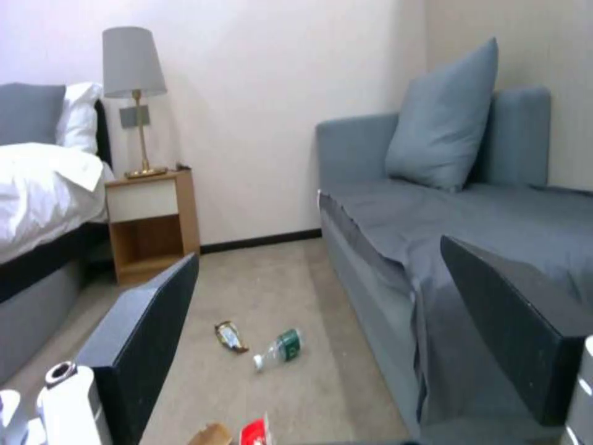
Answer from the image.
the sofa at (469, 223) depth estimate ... 0.81 m.
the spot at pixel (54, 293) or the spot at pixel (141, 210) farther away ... The spot at pixel (141, 210).
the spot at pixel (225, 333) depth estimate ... 1.11 m.
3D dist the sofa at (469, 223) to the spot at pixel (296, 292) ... 0.78 m.
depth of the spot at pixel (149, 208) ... 1.65 m.
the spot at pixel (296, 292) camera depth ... 1.39 m.
